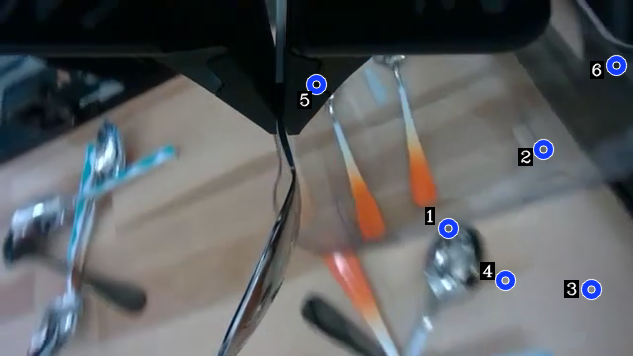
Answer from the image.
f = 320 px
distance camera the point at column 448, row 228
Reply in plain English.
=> I'd say 0.217m.
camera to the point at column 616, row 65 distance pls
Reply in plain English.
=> It's about 0.212m away.
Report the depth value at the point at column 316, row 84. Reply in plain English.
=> 0.070m from the camera.
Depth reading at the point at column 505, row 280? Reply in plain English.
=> Approximately 0.200m.
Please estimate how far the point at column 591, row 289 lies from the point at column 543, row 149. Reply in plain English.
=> Just about 0.090m.
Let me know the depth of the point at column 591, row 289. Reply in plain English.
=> 0.187m, roughly.
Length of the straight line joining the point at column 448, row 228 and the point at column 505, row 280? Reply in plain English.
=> ~0.045m
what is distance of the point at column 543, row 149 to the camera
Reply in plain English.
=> 0.214m, roughly.
